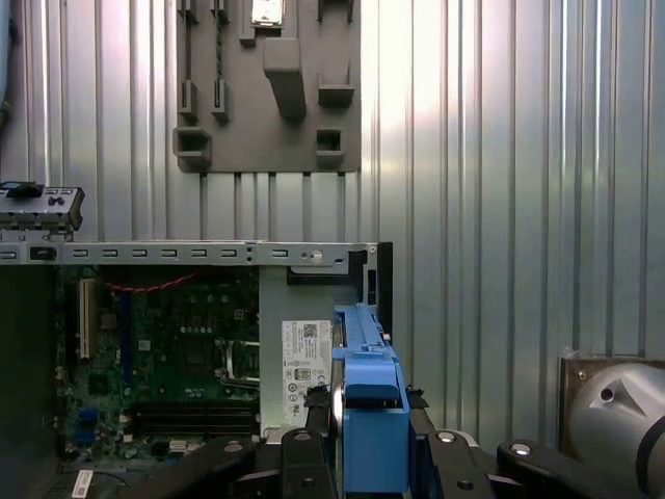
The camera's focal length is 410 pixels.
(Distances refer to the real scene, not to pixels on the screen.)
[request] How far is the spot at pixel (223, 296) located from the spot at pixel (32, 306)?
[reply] About 0.196 m apart.
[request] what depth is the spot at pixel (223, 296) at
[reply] Depth: 0.453 m.
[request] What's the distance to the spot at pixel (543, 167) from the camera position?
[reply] Roughly 0.476 m.
